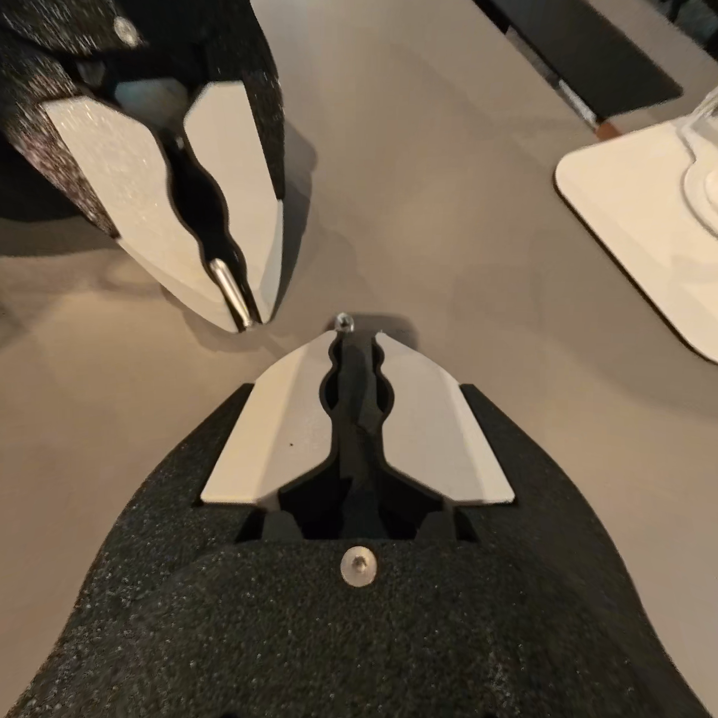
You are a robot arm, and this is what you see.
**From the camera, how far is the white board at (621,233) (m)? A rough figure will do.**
Around 0.19 m

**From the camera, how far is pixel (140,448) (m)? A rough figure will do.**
Around 0.13 m

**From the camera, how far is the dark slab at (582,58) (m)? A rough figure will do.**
Around 0.26 m

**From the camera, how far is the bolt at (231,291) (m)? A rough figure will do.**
Around 0.13 m

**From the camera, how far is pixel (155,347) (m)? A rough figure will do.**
Around 0.15 m

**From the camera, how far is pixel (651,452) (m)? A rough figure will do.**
Around 0.15 m

